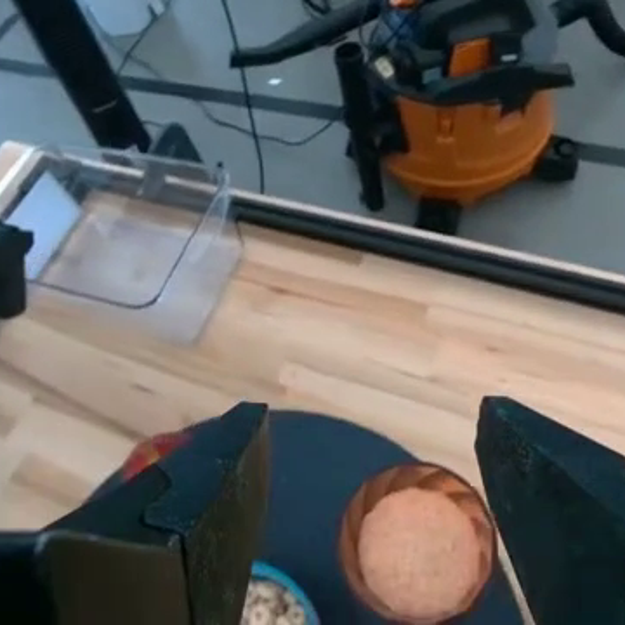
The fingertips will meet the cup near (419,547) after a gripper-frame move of 4 cm to the right, 18 cm down and 16 cm forward.
